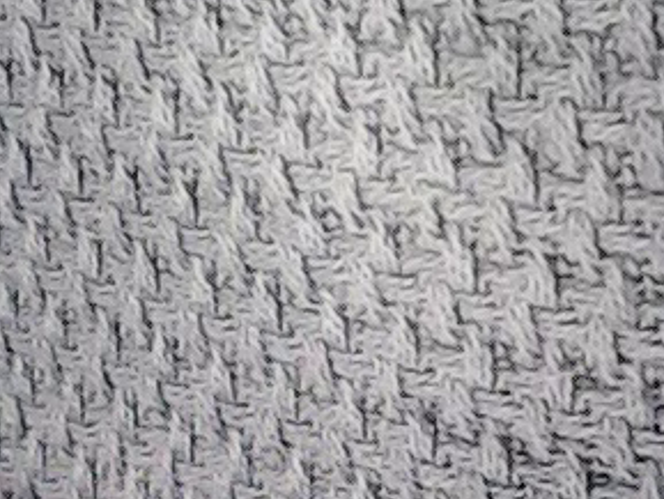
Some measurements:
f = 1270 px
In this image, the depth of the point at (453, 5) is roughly 15.4 centimetres.
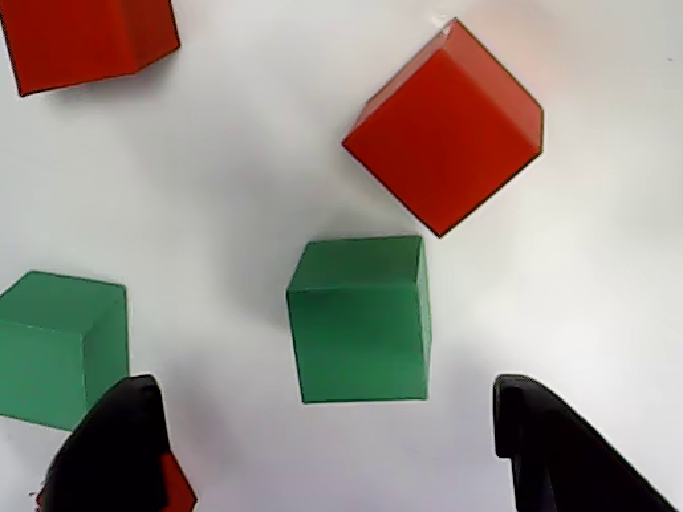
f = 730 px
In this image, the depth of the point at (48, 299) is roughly 12.6 centimetres.
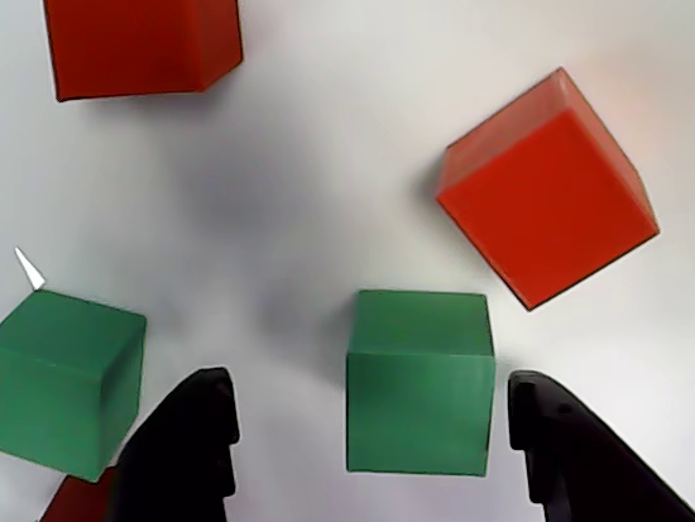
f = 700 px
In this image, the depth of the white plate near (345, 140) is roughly 9.7 centimetres.
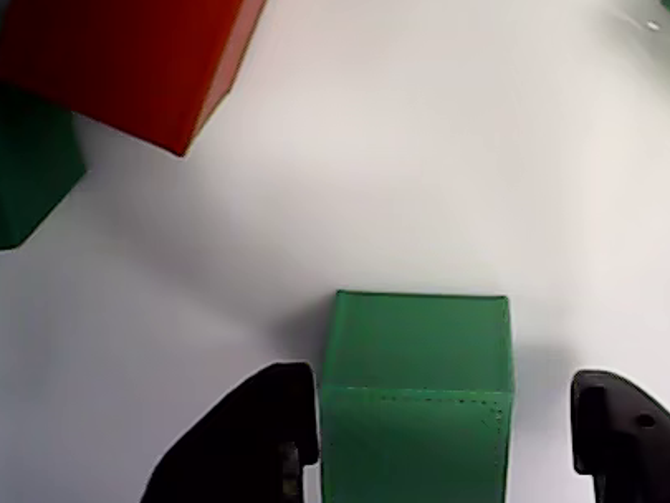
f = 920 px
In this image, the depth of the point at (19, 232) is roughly 8.9 centimetres.
